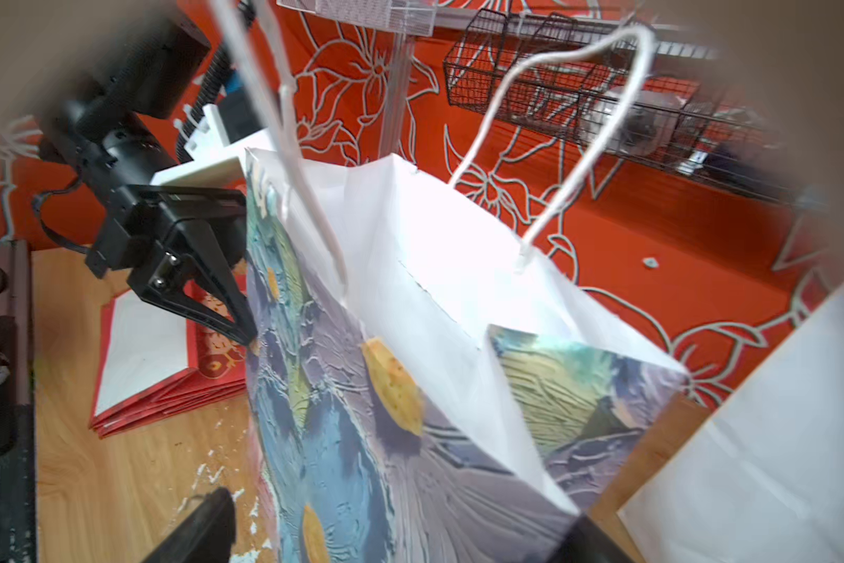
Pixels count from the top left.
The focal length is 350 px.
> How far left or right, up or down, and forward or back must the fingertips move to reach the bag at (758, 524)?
269 millimeters right, 156 millimeters down, 101 millimeters forward
